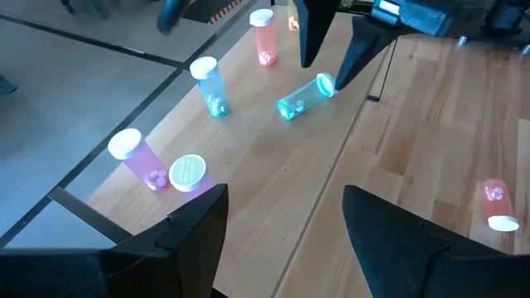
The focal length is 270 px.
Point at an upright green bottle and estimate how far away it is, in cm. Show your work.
Position in the image: (209, 85)
Opposite edges: (201, 57), (217, 117)
Apparent size = sqrt((217 - 201)^2 + (117 - 57)^2) = 62 px
True size ≈ 6.5 cm
Distance from the camera = focal length * true size / apparent size = 270 * 6.5 / 62 = 28.3 cm
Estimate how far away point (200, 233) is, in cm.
7.1
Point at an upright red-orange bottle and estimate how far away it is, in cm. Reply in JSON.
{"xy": [264, 37], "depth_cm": 31.1}
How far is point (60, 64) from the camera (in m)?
2.307
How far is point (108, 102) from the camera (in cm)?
191.0
